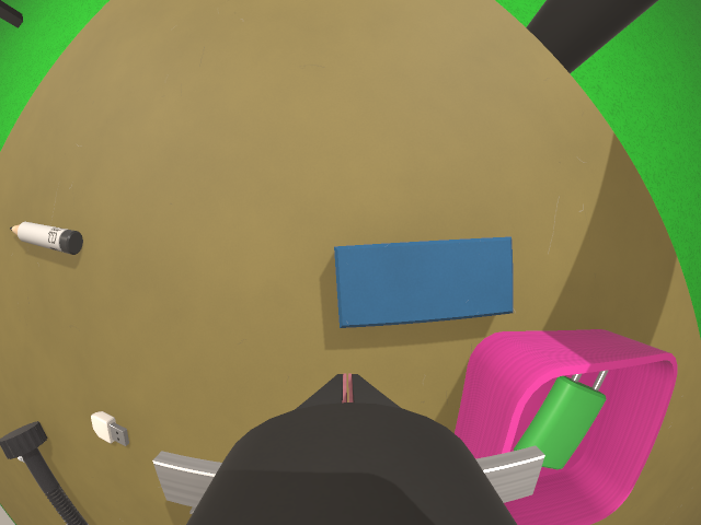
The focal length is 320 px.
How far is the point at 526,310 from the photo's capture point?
0.434 feet

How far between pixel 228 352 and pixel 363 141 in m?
0.115

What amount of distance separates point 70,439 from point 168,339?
0.159 m

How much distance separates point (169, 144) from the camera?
0.135 meters

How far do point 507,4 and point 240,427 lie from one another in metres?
1.295

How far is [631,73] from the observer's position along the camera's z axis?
2.376 feet

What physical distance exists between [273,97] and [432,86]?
0.246 feet

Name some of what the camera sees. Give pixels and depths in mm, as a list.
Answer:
- marker [49, 237]: 126 mm
- USB stick [108, 429]: 136 mm
- block [424, 281]: 117 mm
- plug [564, 419]: 115 mm
- tray [609, 439]: 114 mm

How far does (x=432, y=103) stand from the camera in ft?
0.425

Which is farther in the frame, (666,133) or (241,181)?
(666,133)

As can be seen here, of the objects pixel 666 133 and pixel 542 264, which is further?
pixel 666 133

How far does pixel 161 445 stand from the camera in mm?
143

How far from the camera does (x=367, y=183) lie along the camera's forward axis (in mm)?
132

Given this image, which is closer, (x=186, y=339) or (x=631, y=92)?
(x=186, y=339)

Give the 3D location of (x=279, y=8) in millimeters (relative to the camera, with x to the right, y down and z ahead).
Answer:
(-38, -139, 130)

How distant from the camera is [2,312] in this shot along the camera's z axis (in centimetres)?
14.6

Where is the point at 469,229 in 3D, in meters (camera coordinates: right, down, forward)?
(0.052, -0.015, 0.132)

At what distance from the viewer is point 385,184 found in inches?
5.20
